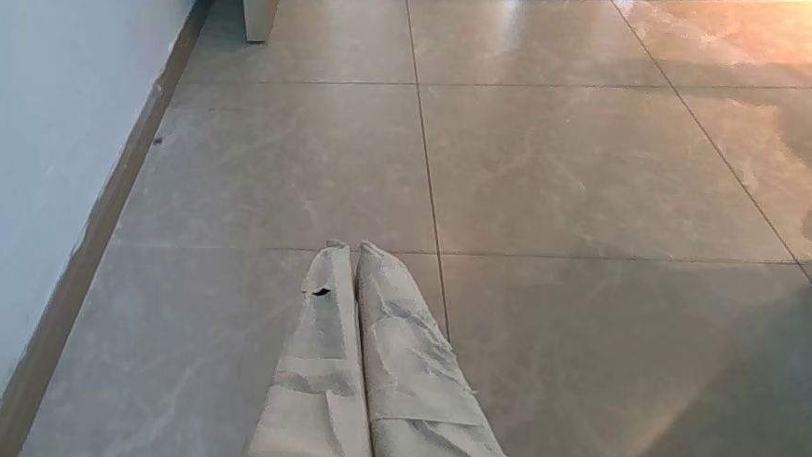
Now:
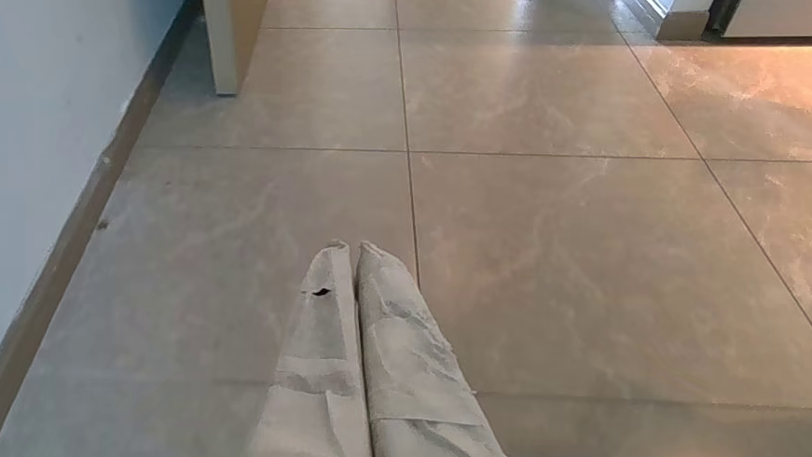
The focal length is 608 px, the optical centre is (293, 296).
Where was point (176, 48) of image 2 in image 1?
[208, 6]
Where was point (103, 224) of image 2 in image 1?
[158, 140]
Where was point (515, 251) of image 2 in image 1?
[510, 155]
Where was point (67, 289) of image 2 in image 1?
[133, 187]
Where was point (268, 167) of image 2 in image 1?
[297, 96]
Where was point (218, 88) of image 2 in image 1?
[249, 35]
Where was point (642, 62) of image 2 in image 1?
[623, 13]
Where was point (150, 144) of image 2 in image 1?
[192, 80]
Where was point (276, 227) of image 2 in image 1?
[306, 140]
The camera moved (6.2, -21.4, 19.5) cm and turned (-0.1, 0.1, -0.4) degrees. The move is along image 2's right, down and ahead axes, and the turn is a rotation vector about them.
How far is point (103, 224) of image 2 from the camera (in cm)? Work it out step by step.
Same point in image 1: (158, 140)
Lens distortion: small
With the camera's turn undone = (158, 140) rotated by (0.1, -0.1, 0.4) degrees = (158, 138)
Parallax in y = 138 − 224 = -86 px
Pixels from centre = 138 − 296 = -158 px
Depth = (focal length × move down − pixels from centre × move ahead) ÷ parallax = (608 × (-21.4) − (-158) × 19.5) ÷ (-86) = (-13011.2 − (-3081)) ÷ (-86) = -9930.2 ÷ (-86) = 115.5 cm
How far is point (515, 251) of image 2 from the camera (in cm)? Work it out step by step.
Same point in image 1: (510, 155)
Lens distortion: small
With the camera's turn undone = (510, 155) rotated by (0.1, -0.1, 0.4) degrees = (510, 155)
Parallax in y = 155 − 251 = -96 px
Pixels from centre = 155 − 296 = -141 px
Depth = (focal length × move down − pixels from centre × move ahead) ÷ parallax = (608 × (-21.4) − (-141) × 19.5) ÷ (-96) = (-13011.2 − (-2749.5)) ÷ (-96) = -10261.7 ÷ (-96) = 106.9 cm
